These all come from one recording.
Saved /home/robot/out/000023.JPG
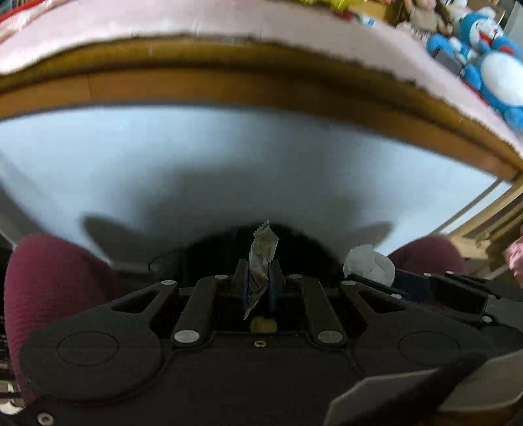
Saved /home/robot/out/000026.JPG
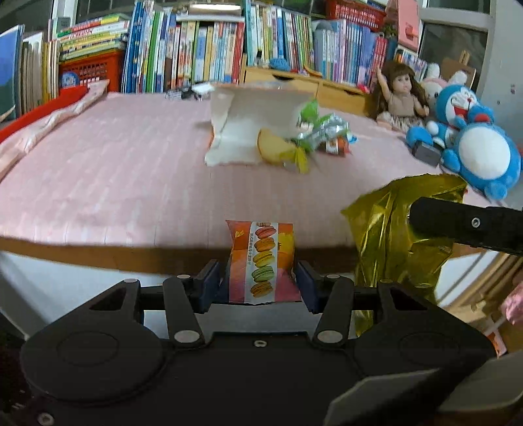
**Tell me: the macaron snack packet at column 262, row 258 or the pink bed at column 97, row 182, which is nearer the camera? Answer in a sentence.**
Between the pink bed at column 97, row 182 and the macaron snack packet at column 262, row 258, the nearer to the camera turns out to be the macaron snack packet.

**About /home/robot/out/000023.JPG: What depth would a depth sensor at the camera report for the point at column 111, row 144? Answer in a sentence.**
The distance between the lens and the point at column 111, row 144 is 24.3 cm.

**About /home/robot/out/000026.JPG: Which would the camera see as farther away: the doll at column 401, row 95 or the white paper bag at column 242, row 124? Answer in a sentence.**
Between the doll at column 401, row 95 and the white paper bag at column 242, row 124, the greater distance from the camera belongs to the doll.

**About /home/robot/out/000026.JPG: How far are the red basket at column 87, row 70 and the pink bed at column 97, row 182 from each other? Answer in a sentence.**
The red basket at column 87, row 70 and the pink bed at column 97, row 182 are 57.6 cm apart.

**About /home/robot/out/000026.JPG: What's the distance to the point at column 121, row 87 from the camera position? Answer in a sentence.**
As far as I can tell, the point at column 121, row 87 is 58.7 cm from the camera.

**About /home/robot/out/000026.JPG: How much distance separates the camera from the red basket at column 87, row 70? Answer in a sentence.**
As far as I can tell, the red basket at column 87, row 70 is 50.6 cm from the camera.

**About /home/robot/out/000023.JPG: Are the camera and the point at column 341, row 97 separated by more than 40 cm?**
No

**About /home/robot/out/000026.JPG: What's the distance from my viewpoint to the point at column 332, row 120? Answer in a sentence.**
The distance between the lens and the point at column 332, row 120 is 35.3 cm.

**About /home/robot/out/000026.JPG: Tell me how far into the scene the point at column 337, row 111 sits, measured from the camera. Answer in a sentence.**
The distance from the camera to the point at column 337, row 111 is 69.2 cm.

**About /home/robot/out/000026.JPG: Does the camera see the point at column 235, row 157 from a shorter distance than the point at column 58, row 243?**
No

